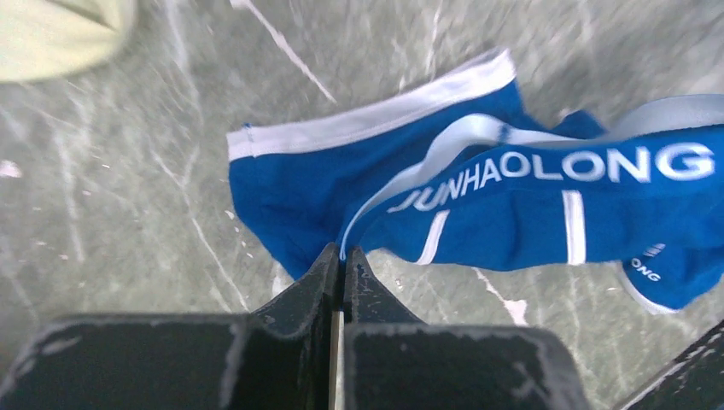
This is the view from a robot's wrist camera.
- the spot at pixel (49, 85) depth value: 22.0 centimeters.
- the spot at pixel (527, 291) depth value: 27.5 centimeters.
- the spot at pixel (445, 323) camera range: 27.3 centimeters.
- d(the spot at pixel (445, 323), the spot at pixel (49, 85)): 30.2 centimeters.
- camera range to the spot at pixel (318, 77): 23.4 centimeters.
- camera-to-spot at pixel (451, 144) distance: 23.1 centimeters.
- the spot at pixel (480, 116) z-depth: 23.2 centimeters.
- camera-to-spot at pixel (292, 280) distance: 25.6 centimeters.
